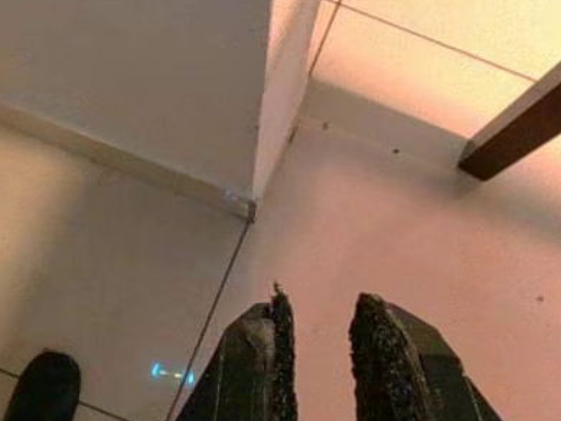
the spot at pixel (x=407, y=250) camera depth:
72 cm
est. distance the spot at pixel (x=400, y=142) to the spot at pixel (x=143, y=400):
45 cm
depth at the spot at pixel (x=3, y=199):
69 cm
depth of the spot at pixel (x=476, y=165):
72 cm
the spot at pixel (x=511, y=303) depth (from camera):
71 cm
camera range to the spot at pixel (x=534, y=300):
72 cm
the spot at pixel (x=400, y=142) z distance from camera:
75 cm
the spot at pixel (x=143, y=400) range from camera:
65 cm
